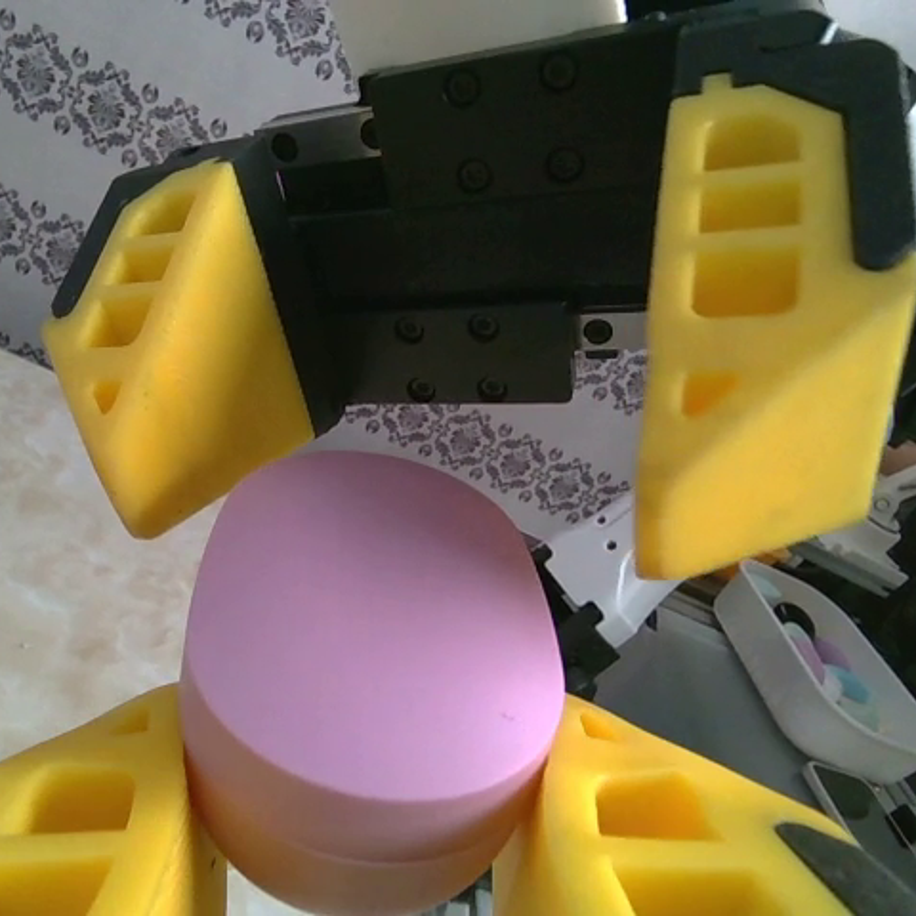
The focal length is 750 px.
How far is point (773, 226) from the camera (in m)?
0.09
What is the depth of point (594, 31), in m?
0.12
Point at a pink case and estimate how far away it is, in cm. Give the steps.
Location: (369, 687)
Edges: (182, 683), (563, 683)
Size in pixels = 563 - 182 = 381 px
True size: about 3.8 cm
Depth = focal length * true size / size in pixels = 750 * 3.8 / 381 = 7.5 cm
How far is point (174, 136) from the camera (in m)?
0.62
